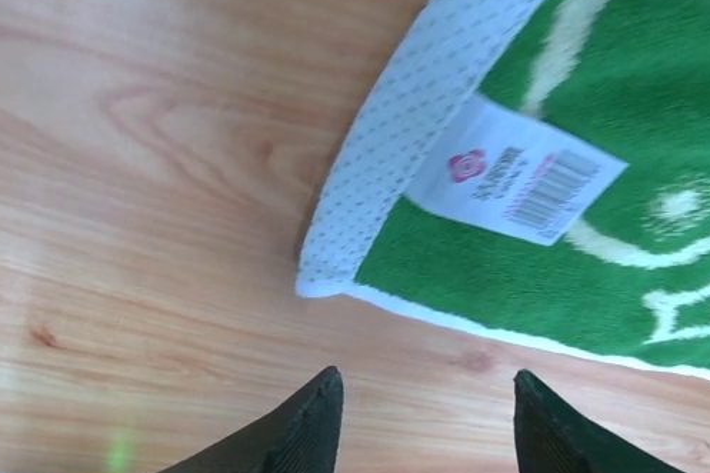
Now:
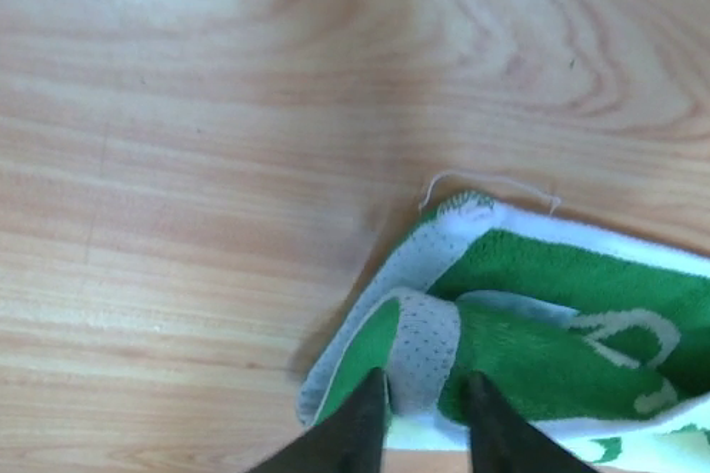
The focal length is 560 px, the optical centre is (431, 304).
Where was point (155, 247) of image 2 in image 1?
out of view
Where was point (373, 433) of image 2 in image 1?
on the gripper
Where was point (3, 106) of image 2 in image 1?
out of view
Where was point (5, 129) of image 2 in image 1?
out of view
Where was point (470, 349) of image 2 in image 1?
moved
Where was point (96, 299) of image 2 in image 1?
out of view
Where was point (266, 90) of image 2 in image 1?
out of view
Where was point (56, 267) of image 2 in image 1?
out of view
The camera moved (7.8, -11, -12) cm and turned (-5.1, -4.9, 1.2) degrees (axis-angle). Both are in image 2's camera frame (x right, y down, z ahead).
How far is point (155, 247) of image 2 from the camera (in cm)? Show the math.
Same point in image 1: out of view, so can't triangulate
Depth ≈ 14.0 cm
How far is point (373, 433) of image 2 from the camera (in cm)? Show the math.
Same point in image 1: it moves with the camera, so can't triangulate
Depth ≈ 10.8 cm
